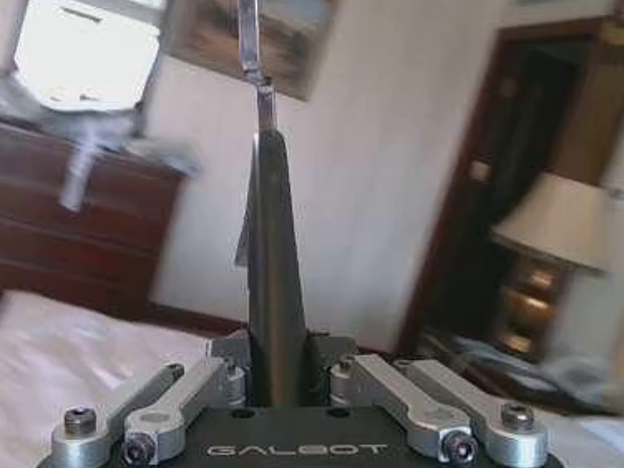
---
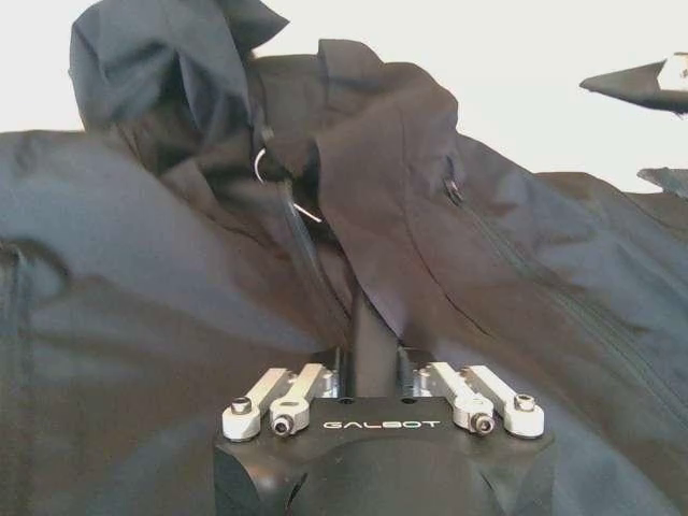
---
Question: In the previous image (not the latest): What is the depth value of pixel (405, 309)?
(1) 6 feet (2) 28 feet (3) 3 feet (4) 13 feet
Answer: (4)

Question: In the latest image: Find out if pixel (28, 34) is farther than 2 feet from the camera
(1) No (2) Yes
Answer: (1)

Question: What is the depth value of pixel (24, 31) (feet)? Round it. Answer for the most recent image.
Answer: 1 foot.

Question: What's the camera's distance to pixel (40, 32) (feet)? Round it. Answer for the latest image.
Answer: 1 foot.

